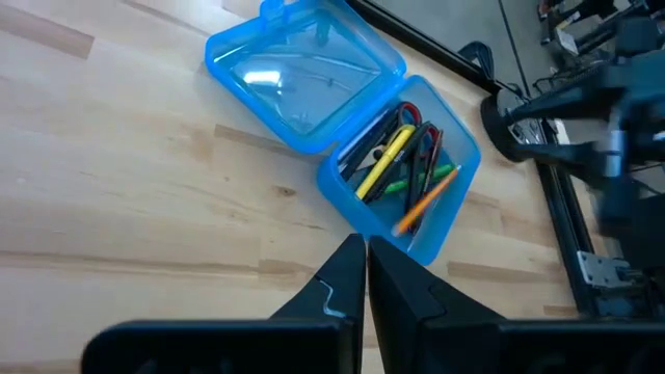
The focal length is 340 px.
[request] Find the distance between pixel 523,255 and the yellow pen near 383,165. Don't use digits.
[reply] twenty-seven centimetres
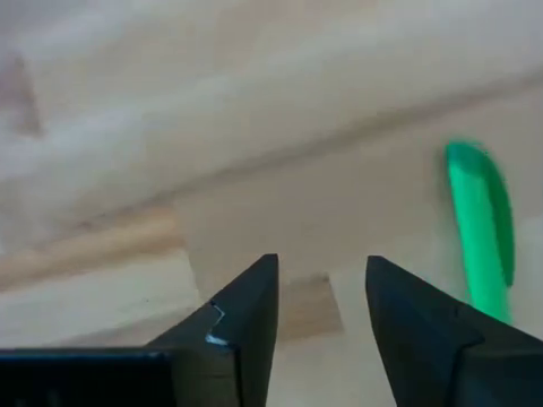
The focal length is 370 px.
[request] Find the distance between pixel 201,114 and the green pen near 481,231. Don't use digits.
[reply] twelve centimetres
